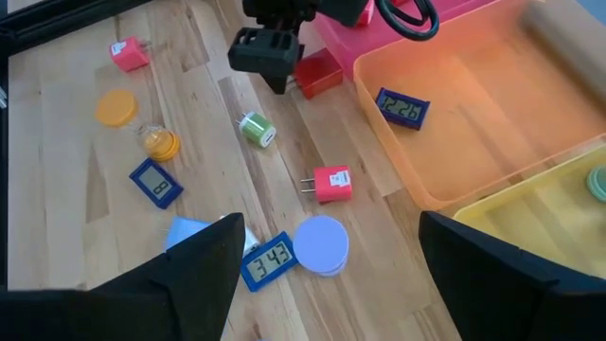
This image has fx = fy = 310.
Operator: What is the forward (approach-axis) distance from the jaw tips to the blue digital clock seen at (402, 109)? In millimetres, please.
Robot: 277 mm
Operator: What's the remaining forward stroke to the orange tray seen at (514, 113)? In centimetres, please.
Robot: 27.0 cm
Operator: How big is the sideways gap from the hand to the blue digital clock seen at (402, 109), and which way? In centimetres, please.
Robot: Right: 10.3 cm
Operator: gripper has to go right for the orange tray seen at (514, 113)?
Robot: Yep
